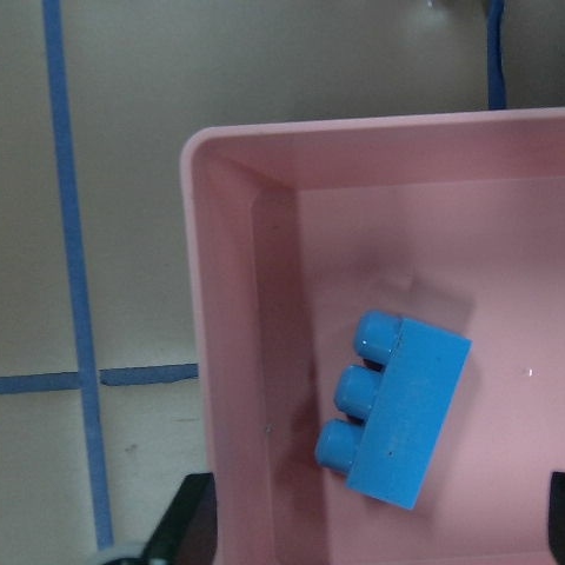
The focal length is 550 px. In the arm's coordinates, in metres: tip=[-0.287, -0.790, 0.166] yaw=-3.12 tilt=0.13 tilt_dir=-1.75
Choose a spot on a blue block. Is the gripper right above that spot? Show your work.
Blue block: pixel (397, 403)
Going straight down, the gripper lands at: (364, 397)
Error right in the image ≈ 0.017 m
Error up in the image ≈ -0.002 m
Image right, in the arm's axes = (cos(yaw), sin(yaw)) = (cos(-3.12), sin(-3.12)) = (-1.000, -0.022)
Image up, in the arm's axes = (-sin(yaw), cos(yaw)) = (0.022, -1.000)
Move = error right × image right + error up × image up = 0.017 × (-1.000, -0.022) + (-0.002) × (0.022, -1.000) = (-0.017, 0.002) m
Goal = tip + move = (-0.287, -0.790) + (-0.017, 0.002) = (-0.304, -0.788) m
Length of the move = √((-0.017)² + 0.002²) = 0.017 m
Lined up (within 0.02 m)? 0.017 < 0.02, so yes
